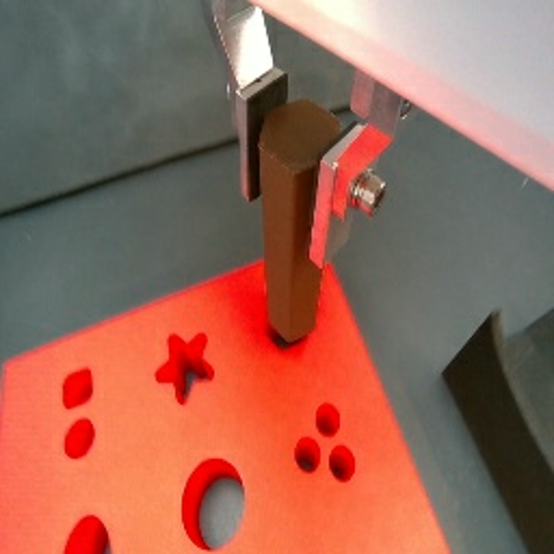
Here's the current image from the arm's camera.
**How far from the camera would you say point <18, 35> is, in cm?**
About 31.3 cm from the camera.

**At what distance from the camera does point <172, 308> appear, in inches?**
Looks like 9.3 in.

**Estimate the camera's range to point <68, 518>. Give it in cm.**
Close to 18.4 cm.

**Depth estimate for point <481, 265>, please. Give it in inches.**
Its depth is about 12.1 in.

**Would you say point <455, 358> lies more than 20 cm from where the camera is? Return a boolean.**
True

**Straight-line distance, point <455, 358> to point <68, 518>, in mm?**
About 259 mm apart.

